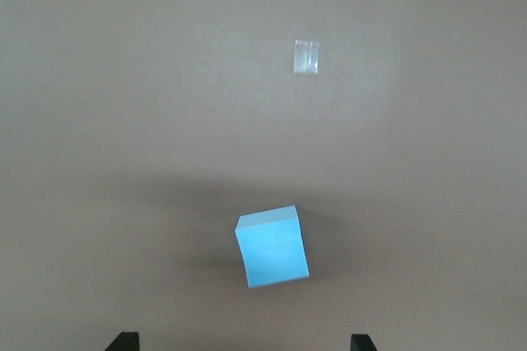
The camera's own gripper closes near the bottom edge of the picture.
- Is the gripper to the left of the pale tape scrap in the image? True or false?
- True.
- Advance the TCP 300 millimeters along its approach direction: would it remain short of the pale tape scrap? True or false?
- False.
